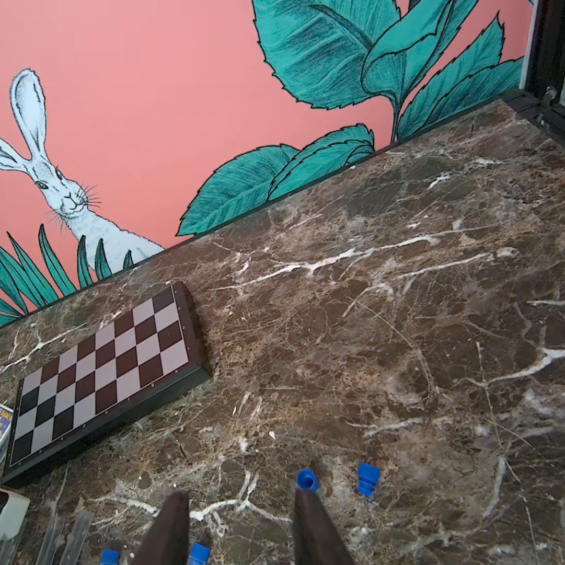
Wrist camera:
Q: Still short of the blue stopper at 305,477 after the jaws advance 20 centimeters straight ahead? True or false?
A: False.
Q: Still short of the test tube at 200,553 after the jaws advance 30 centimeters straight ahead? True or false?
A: False.
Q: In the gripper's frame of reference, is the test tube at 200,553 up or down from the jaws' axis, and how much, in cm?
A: Down by 22.0 centimeters.
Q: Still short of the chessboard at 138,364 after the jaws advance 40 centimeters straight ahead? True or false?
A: False.
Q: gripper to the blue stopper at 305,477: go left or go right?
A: Right.
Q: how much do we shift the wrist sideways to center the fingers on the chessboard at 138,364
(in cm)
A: Left by 12.1 centimeters.
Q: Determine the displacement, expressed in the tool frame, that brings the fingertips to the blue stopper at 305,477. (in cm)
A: Right by 5.6 centimeters, down by 16.2 centimeters and forward by 13.9 centimeters.
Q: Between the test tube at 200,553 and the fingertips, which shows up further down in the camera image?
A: The test tube at 200,553.
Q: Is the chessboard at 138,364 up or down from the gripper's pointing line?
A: Down.
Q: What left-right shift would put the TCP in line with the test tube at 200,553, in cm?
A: Left by 3.1 centimeters.
